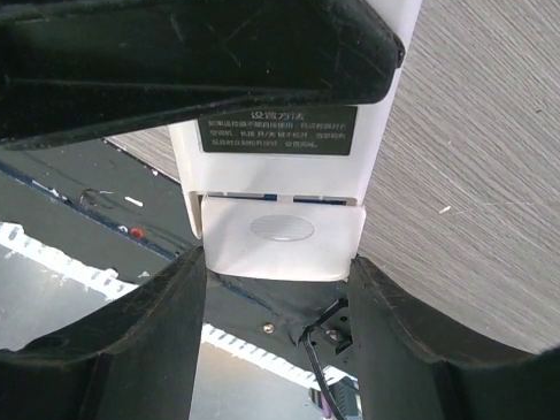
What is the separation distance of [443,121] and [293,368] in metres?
0.265

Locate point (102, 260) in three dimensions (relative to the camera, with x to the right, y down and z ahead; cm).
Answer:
(-13.5, 3.9, 34.5)

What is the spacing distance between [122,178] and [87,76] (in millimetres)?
237

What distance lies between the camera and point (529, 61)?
257 mm

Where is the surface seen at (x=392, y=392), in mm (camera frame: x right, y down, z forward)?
(21, 33, 82)

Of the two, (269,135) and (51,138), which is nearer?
(51,138)

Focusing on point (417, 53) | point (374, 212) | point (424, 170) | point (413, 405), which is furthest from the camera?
point (374, 212)

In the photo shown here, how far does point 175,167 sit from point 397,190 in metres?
0.152

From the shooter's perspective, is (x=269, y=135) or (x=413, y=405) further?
(x=269, y=135)

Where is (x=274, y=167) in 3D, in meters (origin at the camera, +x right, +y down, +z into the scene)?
(-0.001, -0.011, 0.115)

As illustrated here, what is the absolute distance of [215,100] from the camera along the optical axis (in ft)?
0.273

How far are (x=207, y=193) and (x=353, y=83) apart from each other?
60mm

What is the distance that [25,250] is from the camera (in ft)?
1.116

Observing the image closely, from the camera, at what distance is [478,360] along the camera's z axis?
0.206 ft

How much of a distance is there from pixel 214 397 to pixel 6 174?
11.16 inches

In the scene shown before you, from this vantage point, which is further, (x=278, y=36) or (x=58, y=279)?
(x=58, y=279)

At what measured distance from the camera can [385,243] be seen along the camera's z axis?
0.338m

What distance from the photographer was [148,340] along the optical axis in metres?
0.080

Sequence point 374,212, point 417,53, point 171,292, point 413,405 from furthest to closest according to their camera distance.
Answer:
point 374,212
point 417,53
point 171,292
point 413,405

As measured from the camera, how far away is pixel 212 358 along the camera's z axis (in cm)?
41.5

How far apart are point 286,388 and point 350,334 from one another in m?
0.101

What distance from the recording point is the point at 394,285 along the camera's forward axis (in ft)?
0.359

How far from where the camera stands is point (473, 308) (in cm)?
37.9
